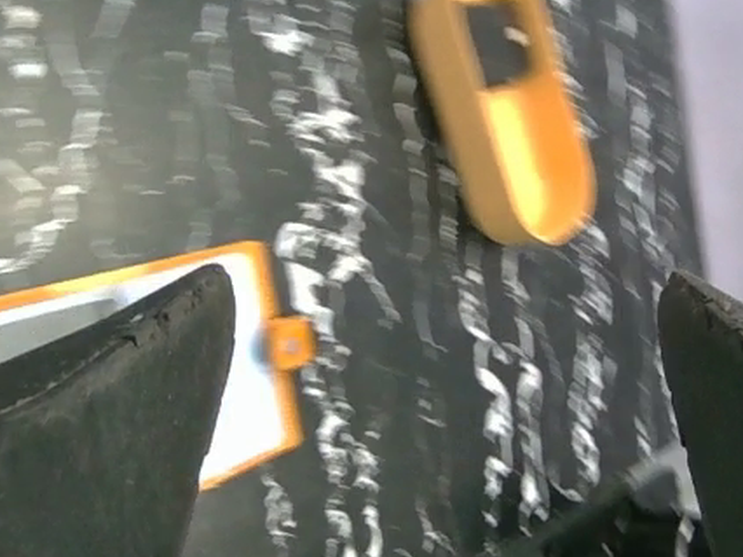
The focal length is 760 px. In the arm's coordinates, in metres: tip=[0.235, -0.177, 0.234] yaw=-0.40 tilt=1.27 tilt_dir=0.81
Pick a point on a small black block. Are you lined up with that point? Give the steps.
Small black block: at (494, 41)
Going straight down, the gripper lands at: (15, 316)
Error right in the image ≈ 0.269 m
Error up in the image ≈ 0.199 m
Image right, in the arm's axes = (cos(yaw), sin(yaw)) = (cos(-0.40), sin(-0.40)) = (0.921, -0.389)
Image up, in the arm's axes = (-sin(yaw), cos(yaw)) = (0.389, 0.921)
Move = error right · image right + error up · image up = 0.269 · (0.921, -0.389) + 0.199 · (0.389, 0.921) = (0.325, 0.079) m
New position = tip + move = (0.235, -0.177) + (0.325, 0.079) = (0.560, -0.098) m
Length of the move = √(0.325² + 0.079²) = 0.334 m
Lined up (within 0.02 m)? 0.334 ≥ 0.02, so no
